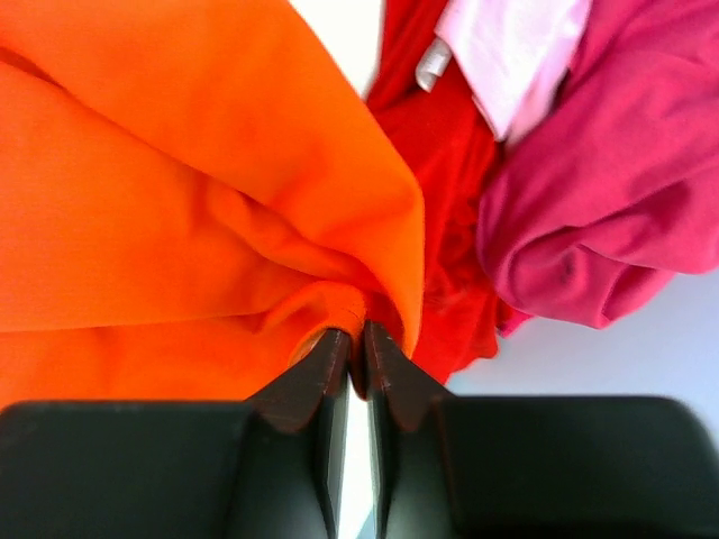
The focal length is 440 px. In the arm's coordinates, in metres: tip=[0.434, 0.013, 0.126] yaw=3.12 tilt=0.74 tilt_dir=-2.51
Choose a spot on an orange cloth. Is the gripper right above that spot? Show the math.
Orange cloth: at (210, 207)
Where the gripper would land: (256, 253)
Gap right in the picture ≈ -0.012 m
Gap up in the picture ≈ 0.021 m
Picture right, in the arm's axes = (cos(yaw), sin(yaw)) = (cos(3.12), sin(3.12)) = (-1.000, 0.022)
Picture up, in the arm's axes = (-sin(yaw), cos(yaw)) = (-0.022, -1.000)
Move = gap right * picture right + gap up * picture up = -0.012 * (-1.000, 0.022) + 0.021 * (-0.022, -1.000) = (0.012, -0.021) m
Target = tip + move = (0.434, 0.013) + (0.012, -0.021) = (0.446, -0.008) m
Length of the move = sqrt(0.012^2 + (-0.021)^2) = 0.024 m
Lined up (within 0.02 m)? 0.024 >= 0.02, so no
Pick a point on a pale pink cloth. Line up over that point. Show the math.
Pale pink cloth: at (512, 47)
Where the gripper would land: (256, 253)
Gap right in the picture ≈ 0.120 m
Gap up in the picture ≈ 0.088 m
Picture right, in the arm's axes = (cos(yaw), sin(yaw)) = (cos(3.12), sin(3.12)) = (-1.000, 0.022)
Picture up, in the arm's axes = (-sin(yaw), cos(yaw)) = (-0.022, -1.000)
Move = gap right * picture right + gap up * picture up = 0.120 * (-1.000, 0.022) + 0.088 * (-0.022, -1.000) = (-0.122, -0.085) m
Target = tip + move = (0.434, 0.013) + (-0.122, -0.085) = (0.312, -0.072) m
Length of the move = sqrt((-0.122)^2 + (-0.085)^2) = 0.149 m
Lined up to begin with (within 0.02 m)? 0.149 >= 0.02, so no
